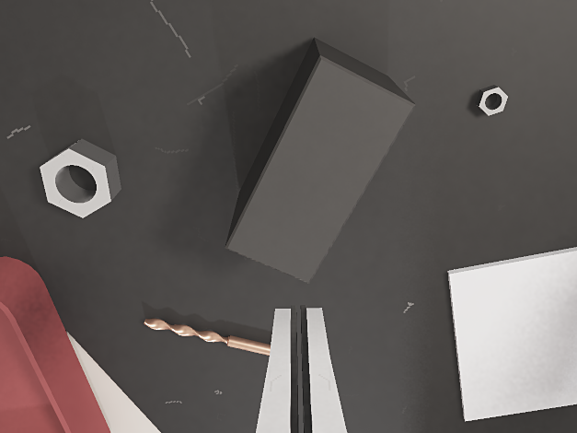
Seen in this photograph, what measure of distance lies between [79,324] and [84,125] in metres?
0.101

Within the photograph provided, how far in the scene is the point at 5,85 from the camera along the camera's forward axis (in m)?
0.196

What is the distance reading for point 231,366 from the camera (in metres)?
0.256

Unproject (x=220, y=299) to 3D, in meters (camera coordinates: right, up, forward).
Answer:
(-0.032, -0.040, 0.238)

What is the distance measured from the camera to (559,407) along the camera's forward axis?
26.5 cm

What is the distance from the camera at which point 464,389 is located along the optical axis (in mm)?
257

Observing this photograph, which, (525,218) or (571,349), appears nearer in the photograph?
(525,218)

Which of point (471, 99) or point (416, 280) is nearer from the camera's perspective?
point (471, 99)

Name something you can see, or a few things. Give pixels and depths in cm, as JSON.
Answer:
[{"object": "nut", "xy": [496, 105], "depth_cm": 19.5}, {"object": "box", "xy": [317, 161], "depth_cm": 15.5}, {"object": "tile", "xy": [520, 333], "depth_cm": 24.1}]

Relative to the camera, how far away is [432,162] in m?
0.208

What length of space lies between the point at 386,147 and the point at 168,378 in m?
0.175

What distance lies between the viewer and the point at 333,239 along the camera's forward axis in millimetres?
166

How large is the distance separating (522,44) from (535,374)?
162mm

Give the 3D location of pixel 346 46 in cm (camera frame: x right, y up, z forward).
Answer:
(2.2, 6.4, 18.9)

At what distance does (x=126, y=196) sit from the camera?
216mm

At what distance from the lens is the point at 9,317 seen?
0.690 ft

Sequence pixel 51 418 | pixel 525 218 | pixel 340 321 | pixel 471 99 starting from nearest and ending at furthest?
pixel 471 99 < pixel 525 218 < pixel 340 321 < pixel 51 418

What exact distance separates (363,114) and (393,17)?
58 mm
